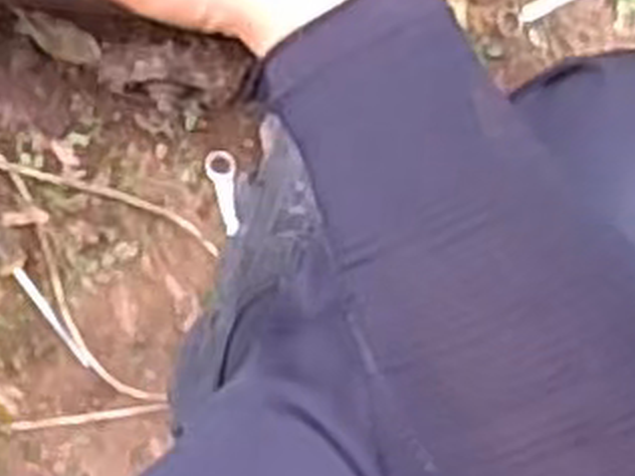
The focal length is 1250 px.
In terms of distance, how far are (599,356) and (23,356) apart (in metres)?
0.582

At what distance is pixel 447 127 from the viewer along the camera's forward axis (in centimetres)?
35.2

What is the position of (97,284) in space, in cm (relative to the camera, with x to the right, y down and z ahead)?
(-15.5, 3.3, 87.5)

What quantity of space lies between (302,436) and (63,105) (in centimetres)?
52.0

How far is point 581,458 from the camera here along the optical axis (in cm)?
33.7

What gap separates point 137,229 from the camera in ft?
2.919

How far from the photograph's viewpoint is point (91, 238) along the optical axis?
87.4 cm

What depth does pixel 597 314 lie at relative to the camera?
1.142 feet

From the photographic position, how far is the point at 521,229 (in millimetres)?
351

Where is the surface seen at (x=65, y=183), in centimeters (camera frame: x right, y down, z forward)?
(-17.8, -3.9, 87.3)

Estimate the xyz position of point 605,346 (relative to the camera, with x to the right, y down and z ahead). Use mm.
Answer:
(73, 28, 343)

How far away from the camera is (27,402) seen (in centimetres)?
85.0

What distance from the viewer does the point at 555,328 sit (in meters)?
0.340

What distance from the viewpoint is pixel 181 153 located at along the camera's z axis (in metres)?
0.904

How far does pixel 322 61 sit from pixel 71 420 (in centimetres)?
56.4
